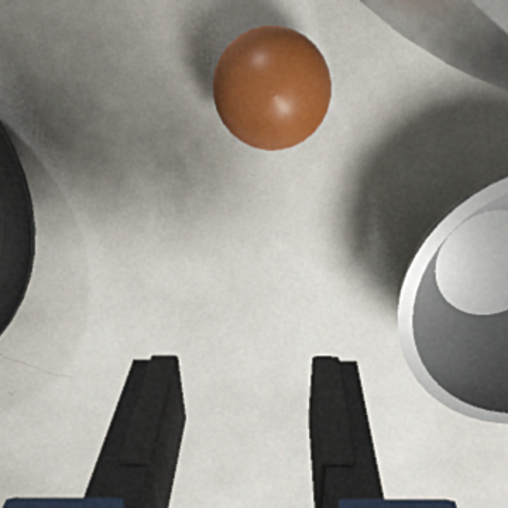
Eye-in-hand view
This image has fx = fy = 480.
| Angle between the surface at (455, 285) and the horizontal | 0 degrees |
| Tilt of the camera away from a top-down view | 21 degrees |
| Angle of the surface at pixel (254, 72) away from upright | 66 degrees |
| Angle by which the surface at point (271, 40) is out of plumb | 39 degrees |
